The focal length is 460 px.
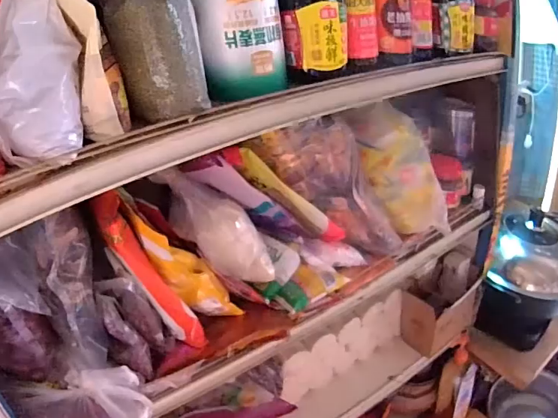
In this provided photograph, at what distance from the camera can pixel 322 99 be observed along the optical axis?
1.708ft

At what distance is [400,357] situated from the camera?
1026 mm

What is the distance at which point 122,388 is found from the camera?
0.44m

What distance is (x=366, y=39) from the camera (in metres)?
0.58

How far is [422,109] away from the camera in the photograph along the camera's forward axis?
90.7 cm

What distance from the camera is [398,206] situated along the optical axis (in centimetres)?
76.7

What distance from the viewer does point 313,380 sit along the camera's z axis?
91.6 cm
